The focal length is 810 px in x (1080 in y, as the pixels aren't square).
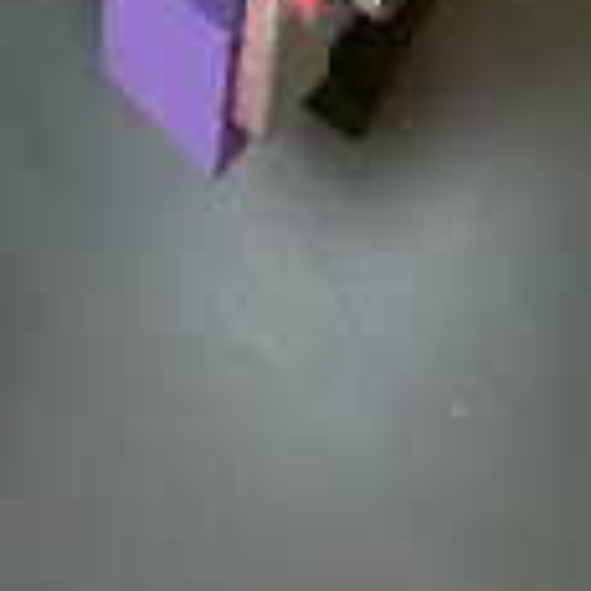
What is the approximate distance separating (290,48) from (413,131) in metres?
0.090

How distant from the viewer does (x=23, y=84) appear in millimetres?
247

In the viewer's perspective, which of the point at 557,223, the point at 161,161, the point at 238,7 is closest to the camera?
the point at 238,7

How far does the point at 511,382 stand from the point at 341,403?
0.140 feet

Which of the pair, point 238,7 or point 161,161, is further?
point 161,161

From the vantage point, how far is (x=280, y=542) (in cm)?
23.1

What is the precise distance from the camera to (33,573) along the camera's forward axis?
0.821ft

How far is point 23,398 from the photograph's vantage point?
0.250 meters

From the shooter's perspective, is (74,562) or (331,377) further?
(74,562)

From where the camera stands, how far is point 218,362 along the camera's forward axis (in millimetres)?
234

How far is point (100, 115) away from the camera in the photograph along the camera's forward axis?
0.789 ft

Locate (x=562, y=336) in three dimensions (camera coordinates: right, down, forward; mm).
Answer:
(64, 7, 212)

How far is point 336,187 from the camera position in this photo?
8.82 inches

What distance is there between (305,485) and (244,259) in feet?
0.162

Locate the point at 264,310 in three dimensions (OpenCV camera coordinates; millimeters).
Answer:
(-9, 3, 230)

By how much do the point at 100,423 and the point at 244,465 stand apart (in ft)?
0.151

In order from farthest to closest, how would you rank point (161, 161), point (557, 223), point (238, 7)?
point (161, 161) → point (557, 223) → point (238, 7)

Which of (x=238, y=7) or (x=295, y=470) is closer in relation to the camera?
(x=238, y=7)

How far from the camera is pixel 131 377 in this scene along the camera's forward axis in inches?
9.47

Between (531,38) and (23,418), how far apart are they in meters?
0.169

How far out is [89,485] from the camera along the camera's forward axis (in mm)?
245

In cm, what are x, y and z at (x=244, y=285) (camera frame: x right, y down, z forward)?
(-1.5, -0.2, 23.1)

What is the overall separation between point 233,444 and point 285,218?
0.050 m
